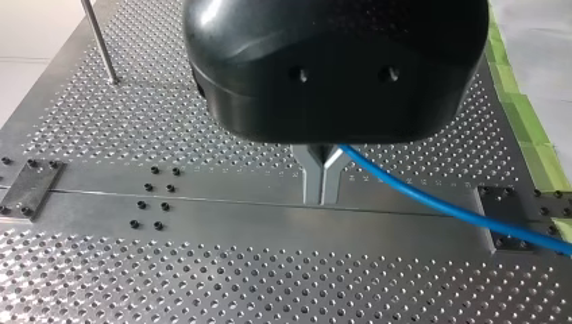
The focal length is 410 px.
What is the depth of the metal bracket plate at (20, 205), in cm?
57.9
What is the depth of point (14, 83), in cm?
174.9
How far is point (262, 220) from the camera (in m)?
0.527
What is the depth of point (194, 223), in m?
0.522
